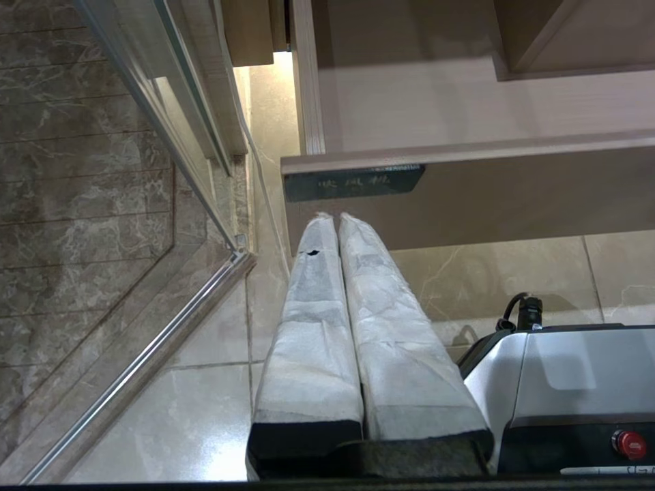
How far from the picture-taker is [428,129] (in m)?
0.509

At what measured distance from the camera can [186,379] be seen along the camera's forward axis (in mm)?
626

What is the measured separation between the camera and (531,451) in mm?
427

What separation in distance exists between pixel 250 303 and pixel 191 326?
9.4 cm

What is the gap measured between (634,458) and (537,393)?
10.0 cm

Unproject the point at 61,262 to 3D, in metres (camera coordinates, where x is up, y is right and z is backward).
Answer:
(-0.026, -0.404, -0.634)

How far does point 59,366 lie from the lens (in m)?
0.589

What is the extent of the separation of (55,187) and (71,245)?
10.6 centimetres

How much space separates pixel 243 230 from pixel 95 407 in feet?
1.063

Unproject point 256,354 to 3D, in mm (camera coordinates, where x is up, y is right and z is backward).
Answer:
(-162, -109, -649)

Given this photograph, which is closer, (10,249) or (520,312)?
(520,312)

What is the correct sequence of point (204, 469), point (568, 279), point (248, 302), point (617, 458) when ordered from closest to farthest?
point (617, 458), point (204, 469), point (248, 302), point (568, 279)

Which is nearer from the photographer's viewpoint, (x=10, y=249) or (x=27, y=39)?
(x=10, y=249)

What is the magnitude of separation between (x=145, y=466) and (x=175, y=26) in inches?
21.76

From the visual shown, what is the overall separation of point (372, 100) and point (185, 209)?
349mm

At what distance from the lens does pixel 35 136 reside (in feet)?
2.271

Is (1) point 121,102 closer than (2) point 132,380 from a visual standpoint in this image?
No

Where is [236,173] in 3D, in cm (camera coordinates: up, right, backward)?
(11.6, -15.0, -69.9)

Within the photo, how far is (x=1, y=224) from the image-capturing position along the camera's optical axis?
64.3 cm

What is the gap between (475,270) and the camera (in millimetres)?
741

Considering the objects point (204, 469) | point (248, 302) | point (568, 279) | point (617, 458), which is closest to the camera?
point (617, 458)

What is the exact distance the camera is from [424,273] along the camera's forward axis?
729 millimetres

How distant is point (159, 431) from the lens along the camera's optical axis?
0.601 m
